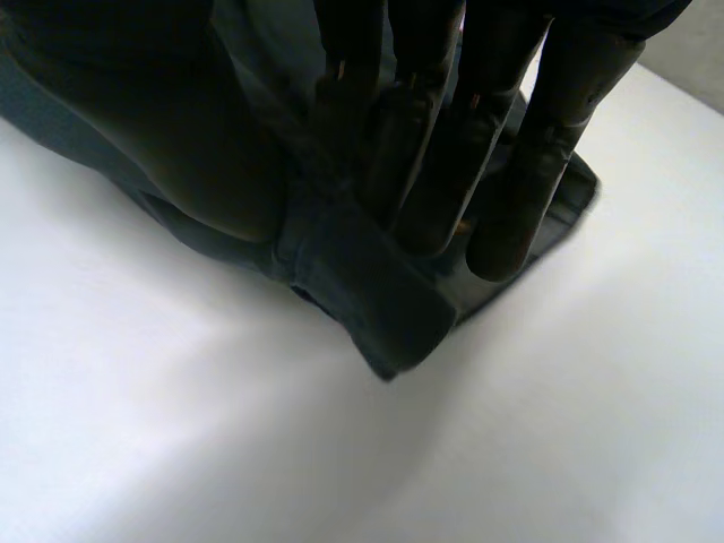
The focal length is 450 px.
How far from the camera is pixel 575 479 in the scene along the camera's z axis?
0.176 m

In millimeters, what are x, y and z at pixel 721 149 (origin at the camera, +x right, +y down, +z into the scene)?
(376, -122, 457)

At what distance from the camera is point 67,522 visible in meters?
0.130

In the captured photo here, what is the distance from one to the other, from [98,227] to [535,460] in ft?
0.674

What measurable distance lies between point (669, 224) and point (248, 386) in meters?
0.326

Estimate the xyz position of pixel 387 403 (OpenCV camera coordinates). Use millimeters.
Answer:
(12, 53, 175)

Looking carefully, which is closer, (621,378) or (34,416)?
(34,416)

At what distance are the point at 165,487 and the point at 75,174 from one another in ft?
0.480

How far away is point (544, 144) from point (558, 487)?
0.135 meters

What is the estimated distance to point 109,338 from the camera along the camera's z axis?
0.163 metres

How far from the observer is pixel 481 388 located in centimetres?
19.0

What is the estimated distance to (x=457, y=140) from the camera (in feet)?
0.399

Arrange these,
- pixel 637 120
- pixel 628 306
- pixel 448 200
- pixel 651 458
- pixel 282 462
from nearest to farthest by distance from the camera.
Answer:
pixel 448 200
pixel 282 462
pixel 651 458
pixel 628 306
pixel 637 120

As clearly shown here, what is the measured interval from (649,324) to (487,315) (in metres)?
0.104

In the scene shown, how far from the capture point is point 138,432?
0.483 feet

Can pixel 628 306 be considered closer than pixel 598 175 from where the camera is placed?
Yes

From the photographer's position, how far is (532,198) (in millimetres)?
113

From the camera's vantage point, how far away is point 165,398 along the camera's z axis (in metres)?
0.156

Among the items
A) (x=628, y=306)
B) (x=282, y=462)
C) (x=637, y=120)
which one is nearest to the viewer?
(x=282, y=462)

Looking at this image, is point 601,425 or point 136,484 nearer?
point 136,484

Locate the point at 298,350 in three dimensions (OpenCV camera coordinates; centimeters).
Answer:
(-2.4, 3.3, 18.0)

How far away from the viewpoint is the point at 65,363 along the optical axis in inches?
6.09
